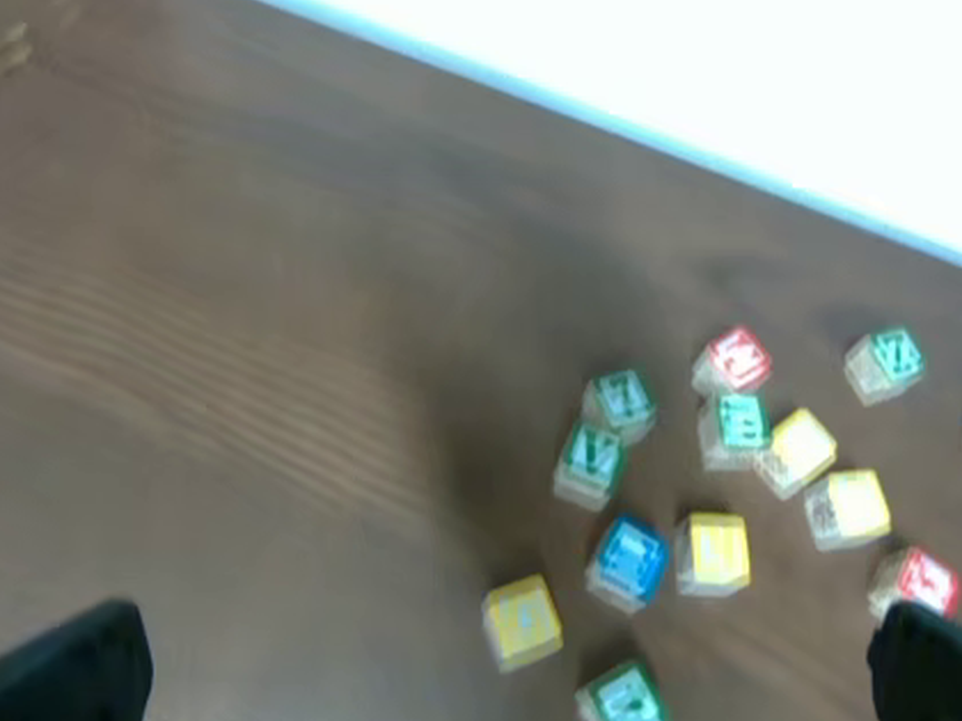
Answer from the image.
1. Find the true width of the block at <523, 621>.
3.5 centimetres
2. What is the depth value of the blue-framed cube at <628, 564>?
37.9 centimetres
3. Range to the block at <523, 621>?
36.2 centimetres
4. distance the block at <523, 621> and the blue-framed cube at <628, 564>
6.2 centimetres
